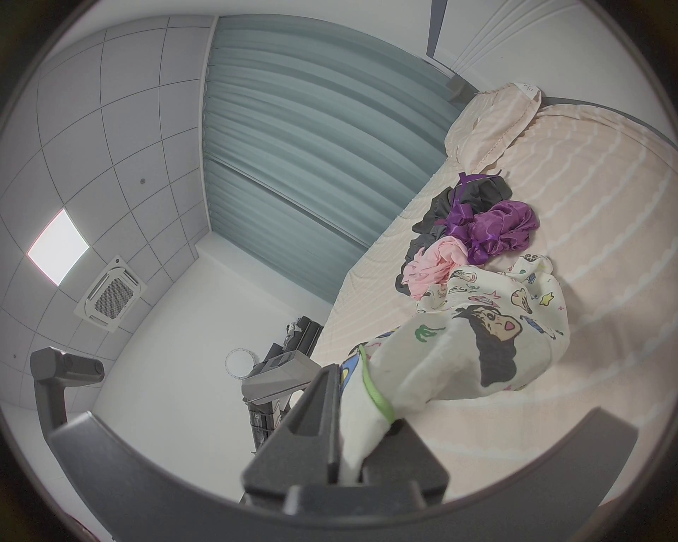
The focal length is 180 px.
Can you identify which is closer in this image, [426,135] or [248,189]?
[426,135]

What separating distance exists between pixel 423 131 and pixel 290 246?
2.12 metres

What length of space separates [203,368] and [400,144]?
3876 mm

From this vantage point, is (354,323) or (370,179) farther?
(370,179)

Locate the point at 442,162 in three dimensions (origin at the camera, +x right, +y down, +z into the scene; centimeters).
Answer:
(83.3, -86.9, 120.1)

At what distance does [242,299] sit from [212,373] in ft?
4.50

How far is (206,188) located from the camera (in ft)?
7.69

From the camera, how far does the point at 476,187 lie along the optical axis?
14.54 inches

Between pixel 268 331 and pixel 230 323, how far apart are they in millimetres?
687

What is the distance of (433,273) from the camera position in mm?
443

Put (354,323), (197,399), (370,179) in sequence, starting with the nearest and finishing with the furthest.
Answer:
(354,323) → (370,179) → (197,399)

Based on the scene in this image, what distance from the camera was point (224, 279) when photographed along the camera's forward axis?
3.11 meters

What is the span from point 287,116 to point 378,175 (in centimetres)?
99.3

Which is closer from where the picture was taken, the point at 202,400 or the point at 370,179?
the point at 370,179

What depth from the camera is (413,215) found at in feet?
3.37

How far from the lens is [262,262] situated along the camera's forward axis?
3193 mm

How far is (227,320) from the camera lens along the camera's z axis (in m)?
2.83

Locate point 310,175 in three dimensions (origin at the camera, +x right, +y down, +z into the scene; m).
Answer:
(-0.273, -0.964, 1.699)

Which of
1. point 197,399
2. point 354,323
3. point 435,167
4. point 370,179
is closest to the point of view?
point 354,323

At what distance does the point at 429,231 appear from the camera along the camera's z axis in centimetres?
53.3

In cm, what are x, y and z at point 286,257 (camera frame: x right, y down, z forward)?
(-81.2, -22.3, 281.9)

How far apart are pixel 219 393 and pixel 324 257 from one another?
8.923 feet

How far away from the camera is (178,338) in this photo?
2.37m
